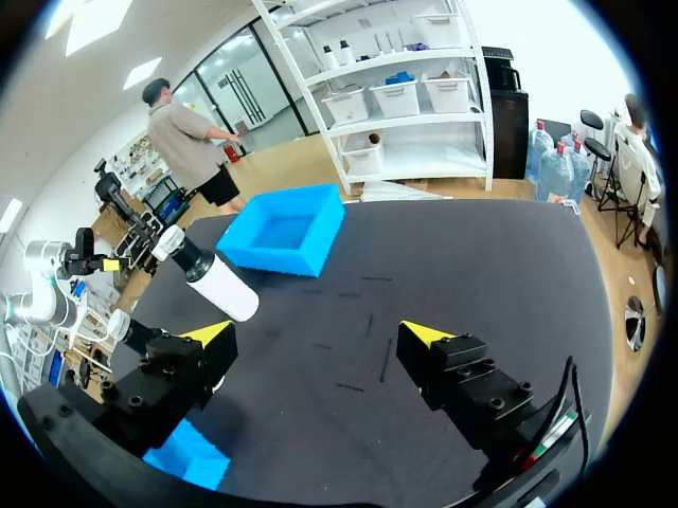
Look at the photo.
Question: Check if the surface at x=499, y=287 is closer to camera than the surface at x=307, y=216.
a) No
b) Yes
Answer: b) Yes

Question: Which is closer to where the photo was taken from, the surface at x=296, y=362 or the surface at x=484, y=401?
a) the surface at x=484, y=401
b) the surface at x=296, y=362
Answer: a) the surface at x=484, y=401

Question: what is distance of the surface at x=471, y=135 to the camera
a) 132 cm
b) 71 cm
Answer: a) 132 cm

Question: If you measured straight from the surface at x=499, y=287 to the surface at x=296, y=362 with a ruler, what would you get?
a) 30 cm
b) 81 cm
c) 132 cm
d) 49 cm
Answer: a) 30 cm

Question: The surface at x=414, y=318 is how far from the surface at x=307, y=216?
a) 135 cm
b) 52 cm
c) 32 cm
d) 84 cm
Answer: c) 32 cm

